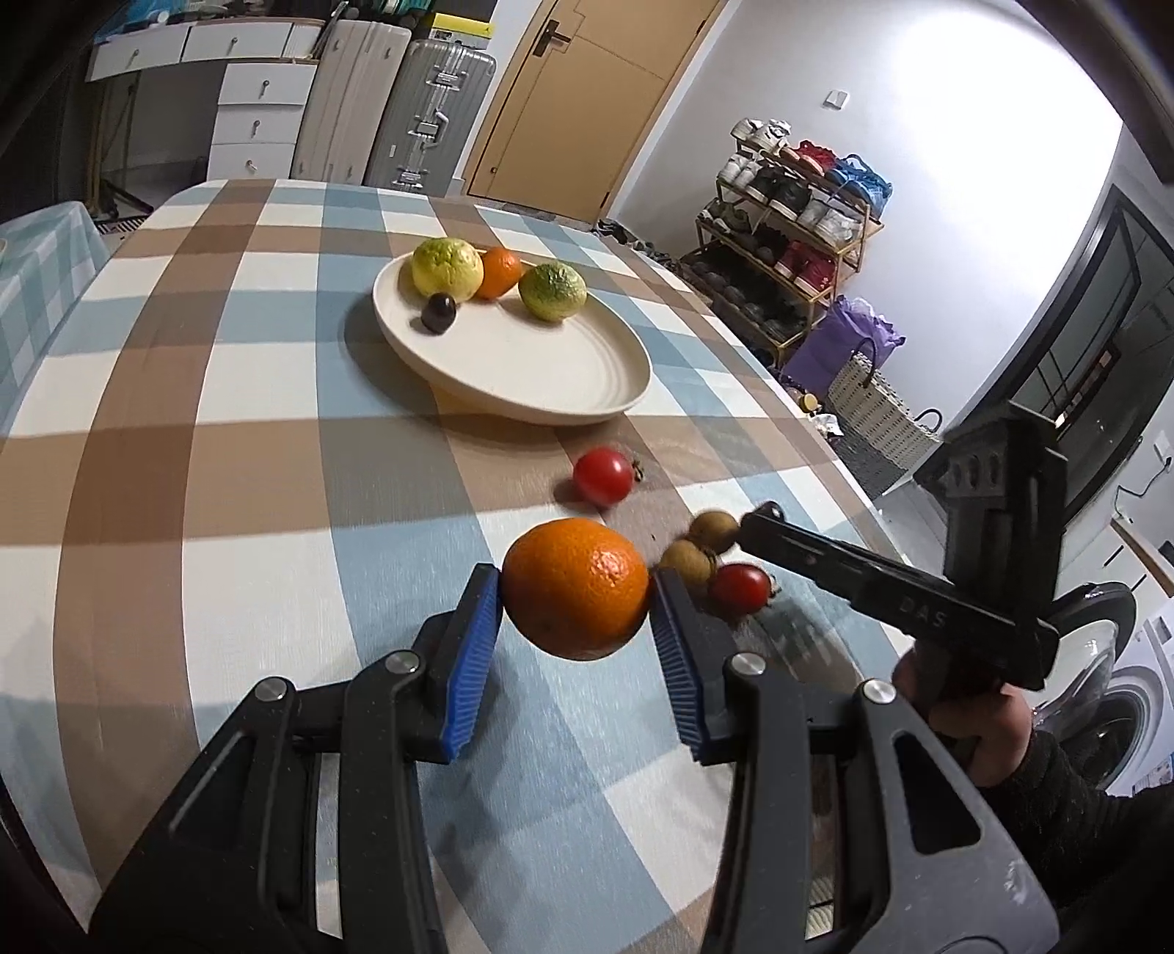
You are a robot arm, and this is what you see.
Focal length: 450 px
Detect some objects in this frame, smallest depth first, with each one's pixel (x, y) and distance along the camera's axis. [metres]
- brown round fruit: [696, 566]; 0.204 m
- red cherry tomato: [604, 477]; 0.221 m
- dark purple grape: [439, 313]; 0.266 m
- yellow green citrus fruit: [453, 267]; 0.274 m
- yellow green citrus fruit: [553, 292]; 0.321 m
- white plate: [591, 366]; 0.327 m
- silver suitcase: [439, 88]; 1.150 m
- purple plastic bag: [830, 346]; 1.310 m

